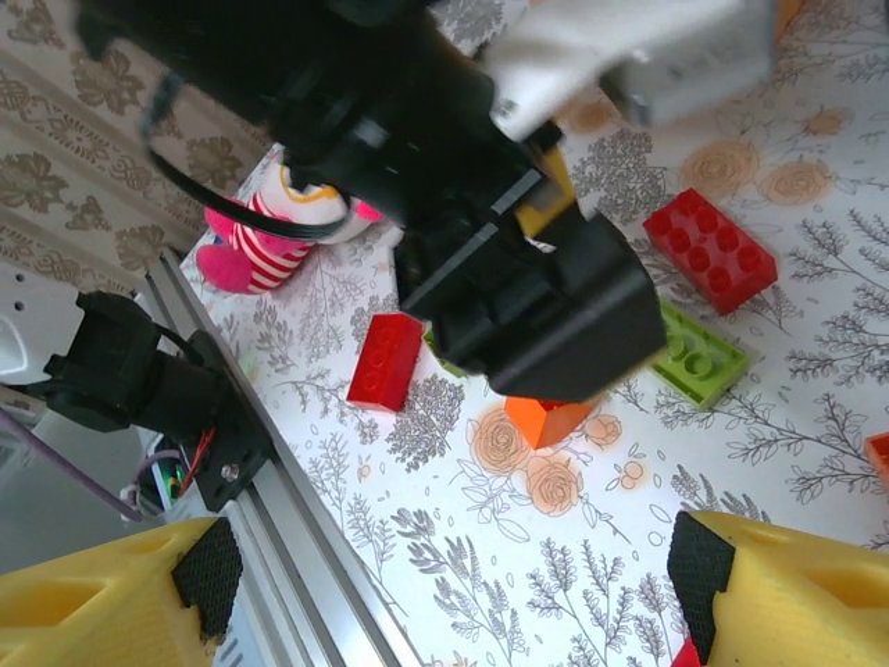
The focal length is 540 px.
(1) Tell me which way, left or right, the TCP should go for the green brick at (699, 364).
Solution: right
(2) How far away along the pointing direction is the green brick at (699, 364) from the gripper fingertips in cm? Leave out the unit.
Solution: 15.4
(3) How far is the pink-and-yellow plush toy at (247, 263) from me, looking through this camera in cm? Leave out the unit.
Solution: 45.5
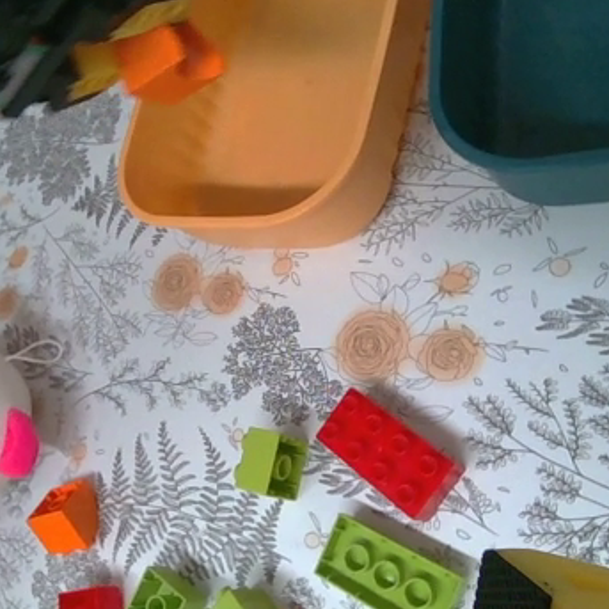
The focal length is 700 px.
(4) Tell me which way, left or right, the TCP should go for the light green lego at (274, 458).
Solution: right
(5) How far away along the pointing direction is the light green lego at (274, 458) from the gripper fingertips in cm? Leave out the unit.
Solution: 21.2
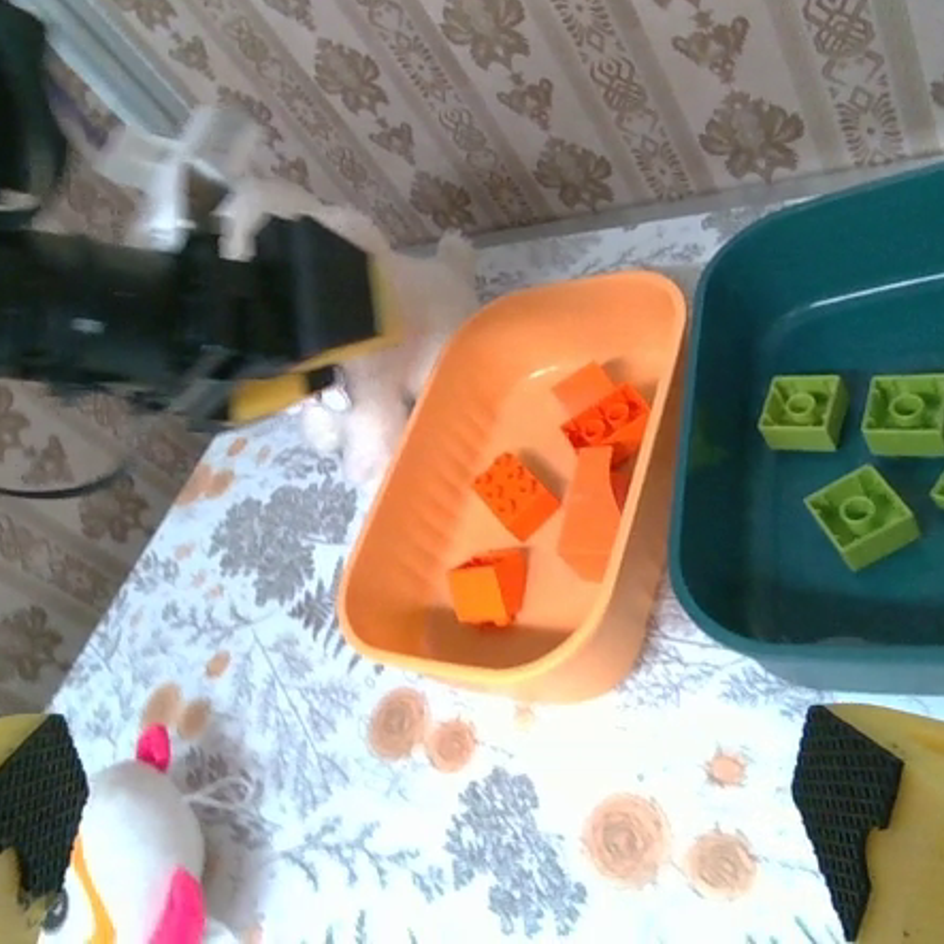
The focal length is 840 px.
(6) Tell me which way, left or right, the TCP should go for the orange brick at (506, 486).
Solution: right
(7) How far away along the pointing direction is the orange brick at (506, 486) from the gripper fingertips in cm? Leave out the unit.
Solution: 35.6
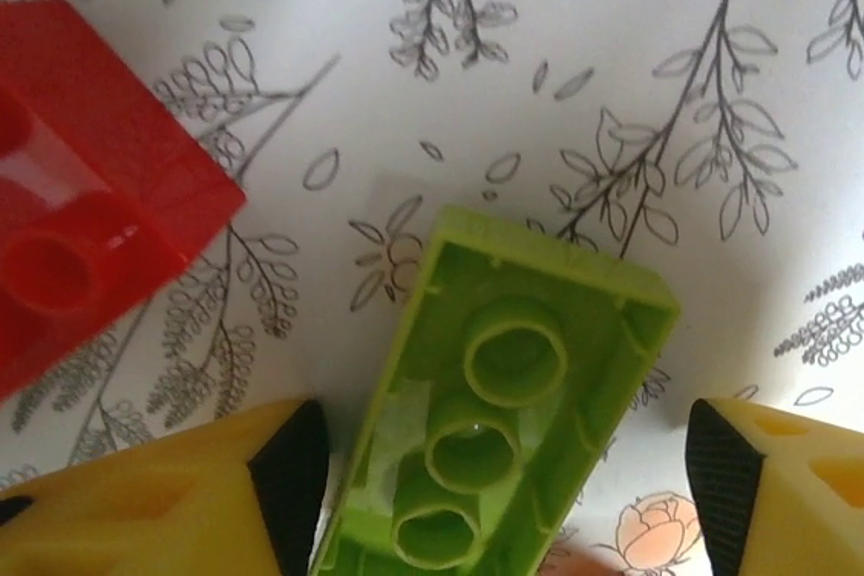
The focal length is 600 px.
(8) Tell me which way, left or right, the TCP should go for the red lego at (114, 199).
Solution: left
